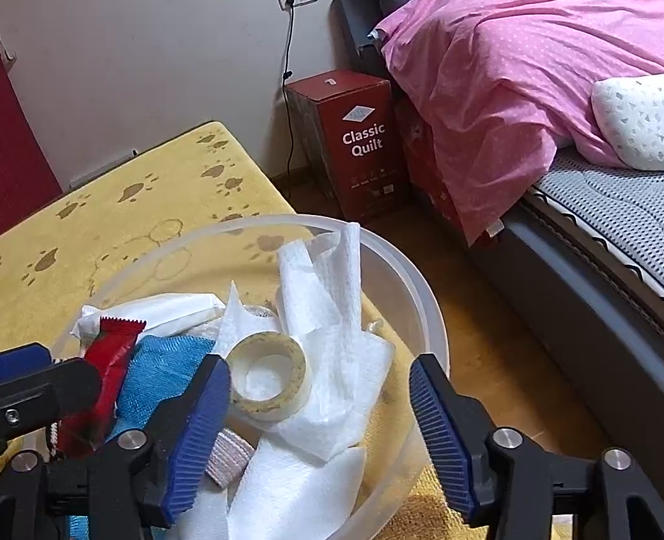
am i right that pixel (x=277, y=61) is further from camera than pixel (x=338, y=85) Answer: Yes.
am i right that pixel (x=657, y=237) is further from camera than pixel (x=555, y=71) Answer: No.
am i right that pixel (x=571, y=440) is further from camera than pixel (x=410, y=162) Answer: No.
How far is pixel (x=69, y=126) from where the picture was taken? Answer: 1.5 m.
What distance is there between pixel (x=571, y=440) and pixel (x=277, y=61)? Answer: 1.8 m.
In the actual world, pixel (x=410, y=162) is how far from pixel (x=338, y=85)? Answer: 0.4 m.
